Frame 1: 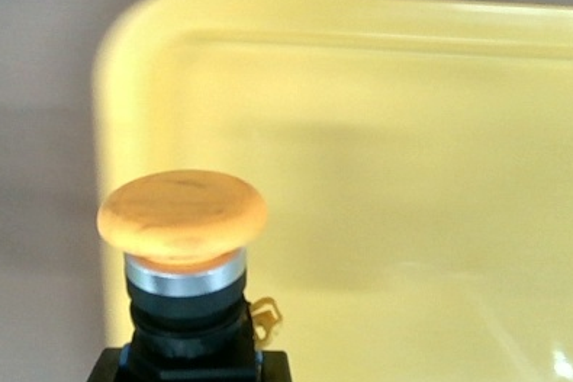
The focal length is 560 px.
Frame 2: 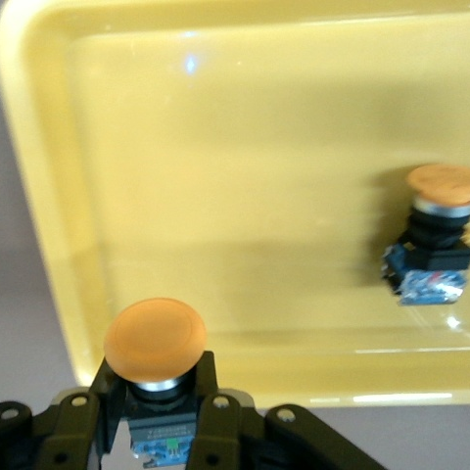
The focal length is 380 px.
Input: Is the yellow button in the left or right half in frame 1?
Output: left
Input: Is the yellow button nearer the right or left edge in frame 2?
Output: right
